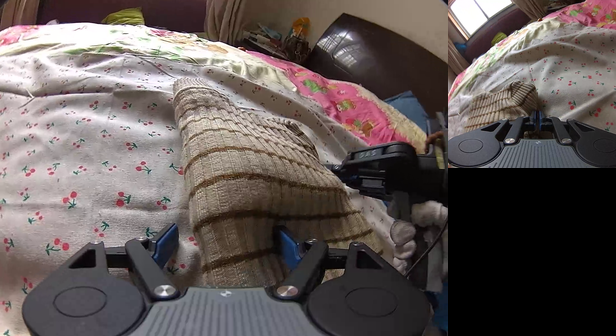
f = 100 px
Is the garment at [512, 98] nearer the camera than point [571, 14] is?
yep
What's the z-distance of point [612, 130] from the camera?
3.2 in
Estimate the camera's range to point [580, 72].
7.0 in
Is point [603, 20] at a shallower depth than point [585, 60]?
nope
